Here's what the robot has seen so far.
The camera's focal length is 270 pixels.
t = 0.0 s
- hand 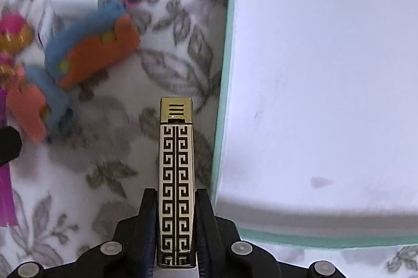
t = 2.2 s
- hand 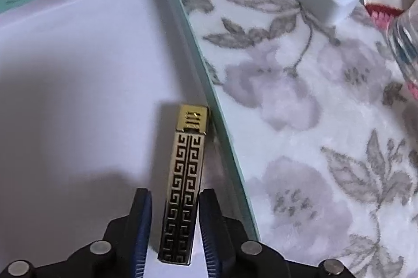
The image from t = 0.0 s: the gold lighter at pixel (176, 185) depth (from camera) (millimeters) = 109
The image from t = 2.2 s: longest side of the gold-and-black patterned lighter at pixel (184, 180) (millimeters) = 79
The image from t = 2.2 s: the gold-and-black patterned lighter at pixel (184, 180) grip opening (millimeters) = 15
